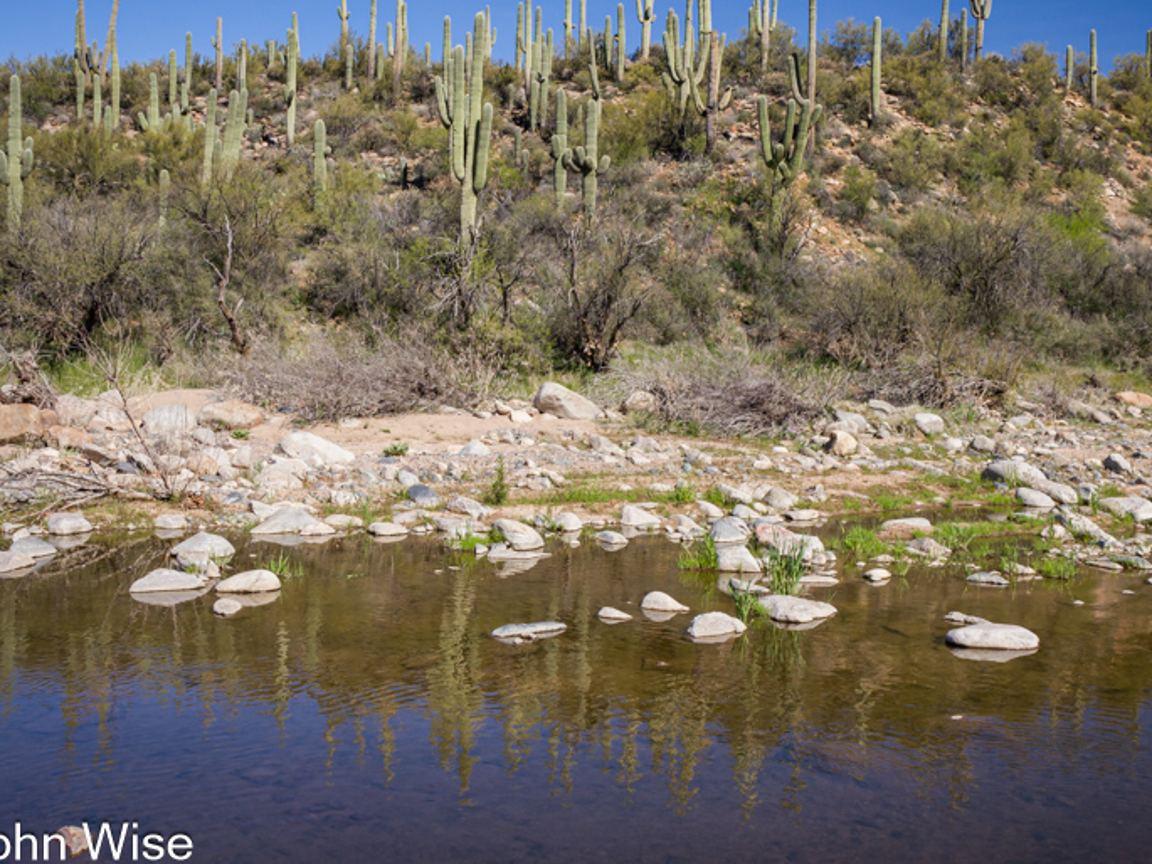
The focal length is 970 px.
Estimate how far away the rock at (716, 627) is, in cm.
577.3
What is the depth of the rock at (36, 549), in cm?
729.7
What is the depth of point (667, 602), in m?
6.309
